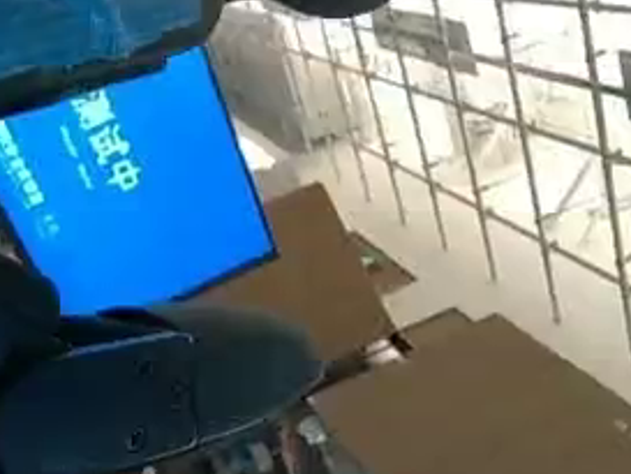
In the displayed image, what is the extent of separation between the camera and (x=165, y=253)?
138.6 cm

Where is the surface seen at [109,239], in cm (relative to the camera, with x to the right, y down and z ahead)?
(-30.8, 0.3, 133.6)

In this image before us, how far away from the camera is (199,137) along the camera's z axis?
135.8 cm

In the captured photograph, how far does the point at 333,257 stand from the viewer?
4189mm

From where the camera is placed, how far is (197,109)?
4.404ft

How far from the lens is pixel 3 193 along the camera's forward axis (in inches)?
48.91

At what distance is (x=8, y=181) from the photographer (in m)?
1.242

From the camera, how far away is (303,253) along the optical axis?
415.9 cm

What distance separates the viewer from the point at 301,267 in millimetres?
4134

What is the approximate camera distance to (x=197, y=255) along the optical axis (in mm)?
1413
